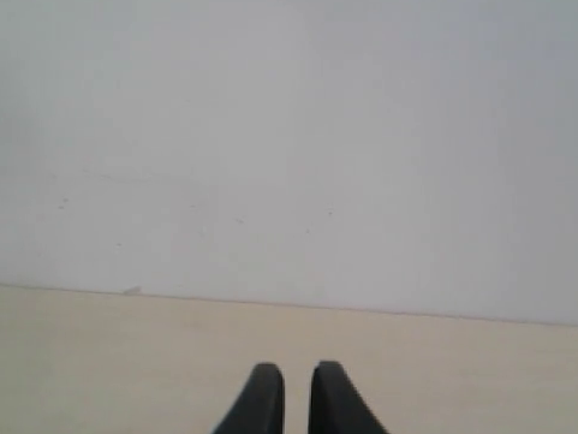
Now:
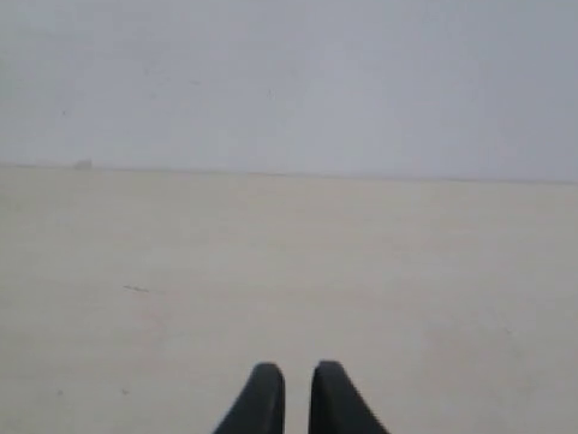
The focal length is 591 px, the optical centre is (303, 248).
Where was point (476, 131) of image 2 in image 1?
[505, 278]
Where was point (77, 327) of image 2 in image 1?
out of view
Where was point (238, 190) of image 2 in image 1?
[275, 325]
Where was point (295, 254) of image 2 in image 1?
hidden
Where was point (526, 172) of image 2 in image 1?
[555, 317]
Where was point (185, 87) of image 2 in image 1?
[231, 229]
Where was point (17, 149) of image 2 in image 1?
[74, 277]
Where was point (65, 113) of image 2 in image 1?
[121, 248]
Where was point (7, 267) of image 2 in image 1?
[60, 409]
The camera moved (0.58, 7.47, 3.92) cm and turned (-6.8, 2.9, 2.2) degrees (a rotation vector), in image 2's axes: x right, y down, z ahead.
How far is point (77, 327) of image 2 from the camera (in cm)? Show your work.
In image 1: out of view, so can't triangulate
Depth ≈ 44.0 cm
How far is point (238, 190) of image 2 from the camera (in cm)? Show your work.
In image 1: (275, 325)
Lens distortion: small
With the camera's turn undone = (275, 325) rotated by (6.8, -2.9, -2.2) degrees = (247, 256)
Disparity in y = 256 − 190 = 66 px
Pixels from centre = 256 − 248 = 8 px
Depth = (focal length × move down − pixels from centre × move ahead) ÷ disparity = (591 × 7.47 − 8 × 3.92) ÷ 66 = (4414.77 − 31.36) ÷ 66 = 4383.41 ÷ 66 = 66.4 cm
